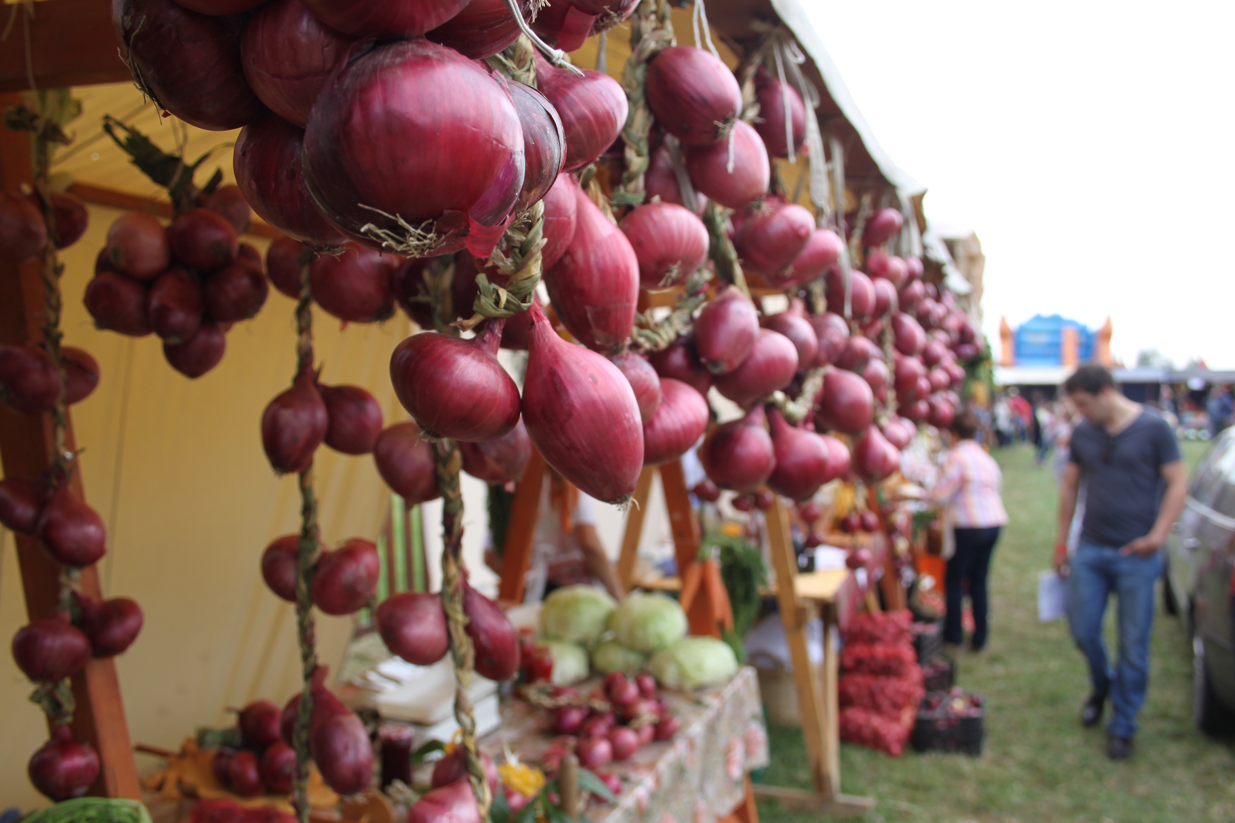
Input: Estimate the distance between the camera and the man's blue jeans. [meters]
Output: 4.49
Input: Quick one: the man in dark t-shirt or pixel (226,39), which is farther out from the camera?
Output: man in dark t-shirt
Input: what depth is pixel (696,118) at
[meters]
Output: 1.76
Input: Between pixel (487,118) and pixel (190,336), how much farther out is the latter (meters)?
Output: 0.77
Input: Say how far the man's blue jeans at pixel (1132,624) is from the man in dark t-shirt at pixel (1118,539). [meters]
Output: 0.39
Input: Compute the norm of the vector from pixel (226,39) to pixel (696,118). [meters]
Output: 0.79
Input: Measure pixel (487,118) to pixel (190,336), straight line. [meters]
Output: 1.08
